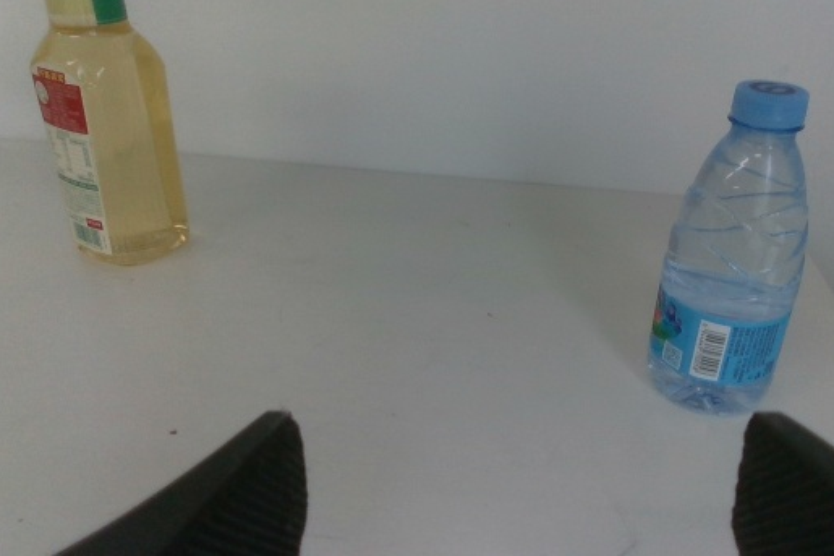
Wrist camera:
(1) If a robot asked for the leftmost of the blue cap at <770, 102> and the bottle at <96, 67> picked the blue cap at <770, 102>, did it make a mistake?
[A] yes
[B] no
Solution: [A]
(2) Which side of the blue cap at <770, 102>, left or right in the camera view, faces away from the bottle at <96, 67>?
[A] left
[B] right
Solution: [B]
